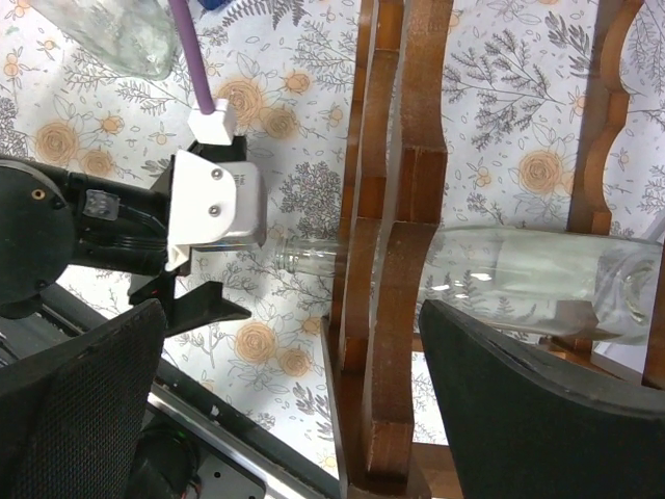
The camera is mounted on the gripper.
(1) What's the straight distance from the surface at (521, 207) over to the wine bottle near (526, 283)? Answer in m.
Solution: Best guess: 0.092 meters.
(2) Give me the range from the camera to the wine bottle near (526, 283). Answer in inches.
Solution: It's 14.4 inches away.
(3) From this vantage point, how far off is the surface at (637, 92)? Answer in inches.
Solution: Looks like 16.7 inches.
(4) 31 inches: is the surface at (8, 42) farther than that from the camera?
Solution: no
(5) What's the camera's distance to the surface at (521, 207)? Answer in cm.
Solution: Somewhere near 42.6 centimeters.
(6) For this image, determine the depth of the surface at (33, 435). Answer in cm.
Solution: 7.1 centimeters, roughly.
